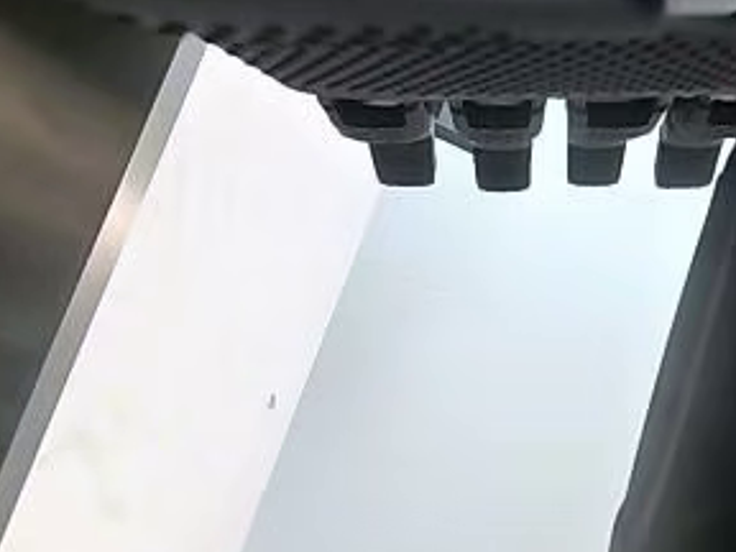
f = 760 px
Prompt: Give me the depth of pixel (144, 341). Measure in cm. Digits only.
Response: 43.3

Prompt: With pixel (673, 486) as zero, what's the depth of pixel (123, 341) in cm? Digits only.
Response: 35.7

Prompt: Farther one, pixel (223, 177) or pixel (716, 343)?
Response: pixel (223, 177)

Prompt: From the camera, how far is pixel (226, 325) in cm? Digits only.
Response: 55.5

Prompt: I'd like the distance from the camera to pixel (152, 346). Measure in cm. Digits only.
Response: 45.0

Prompt: How distant is pixel (673, 486) from pixel (152, 346) in cm? Digits only.
Response: 42.1

